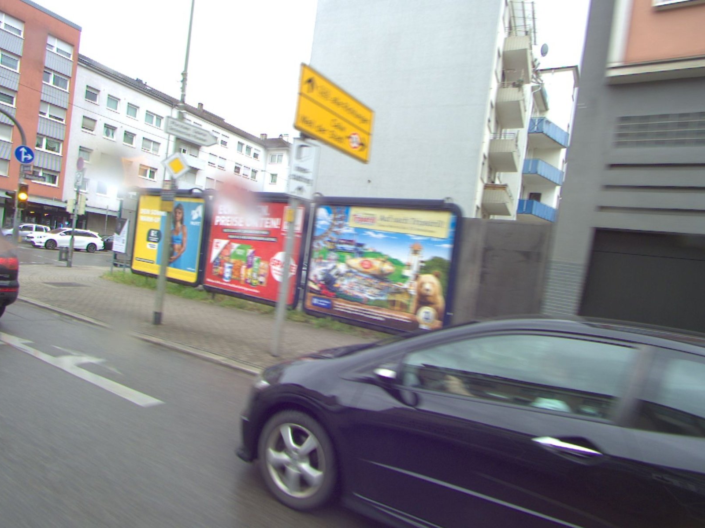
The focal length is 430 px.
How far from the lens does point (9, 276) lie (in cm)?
633

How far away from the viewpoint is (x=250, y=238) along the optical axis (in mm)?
11992

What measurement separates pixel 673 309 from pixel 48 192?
1777 inches

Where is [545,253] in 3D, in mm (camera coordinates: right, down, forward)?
(3531, -176, 8153)

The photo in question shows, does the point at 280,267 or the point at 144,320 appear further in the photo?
the point at 280,267

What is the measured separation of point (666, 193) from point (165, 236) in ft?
43.0

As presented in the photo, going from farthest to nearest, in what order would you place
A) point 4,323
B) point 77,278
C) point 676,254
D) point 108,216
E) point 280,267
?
point 108,216
point 77,278
point 280,267
point 676,254
point 4,323

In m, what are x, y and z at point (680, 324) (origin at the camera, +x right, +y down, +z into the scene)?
(5.32, 0.95, 7.26)

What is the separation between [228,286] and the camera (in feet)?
40.6

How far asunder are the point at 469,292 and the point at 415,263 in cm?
127

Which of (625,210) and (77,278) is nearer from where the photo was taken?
(625,210)

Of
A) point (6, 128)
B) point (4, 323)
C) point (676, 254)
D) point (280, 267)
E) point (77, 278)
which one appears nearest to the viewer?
point (4, 323)

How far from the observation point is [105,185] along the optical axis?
1699 inches

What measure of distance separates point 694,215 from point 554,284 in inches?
87.3

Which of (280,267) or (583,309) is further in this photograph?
(280,267)

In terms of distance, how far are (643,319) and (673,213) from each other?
173 cm

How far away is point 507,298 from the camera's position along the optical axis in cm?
840

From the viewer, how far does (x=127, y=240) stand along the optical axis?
1538 cm

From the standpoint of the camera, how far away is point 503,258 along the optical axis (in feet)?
27.9

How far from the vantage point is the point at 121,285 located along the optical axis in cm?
1437

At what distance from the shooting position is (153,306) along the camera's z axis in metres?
10.9

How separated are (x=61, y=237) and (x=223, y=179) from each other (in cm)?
3006

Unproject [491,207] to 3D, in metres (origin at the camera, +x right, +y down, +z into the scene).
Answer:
(8.26, -3.21, 26.40)
